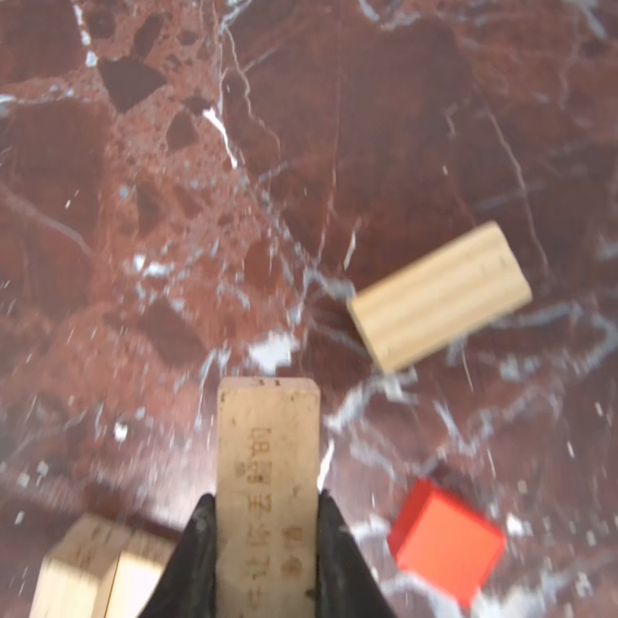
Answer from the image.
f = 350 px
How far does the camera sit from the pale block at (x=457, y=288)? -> 13.1 cm.
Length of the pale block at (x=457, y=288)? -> 6.2 cm.
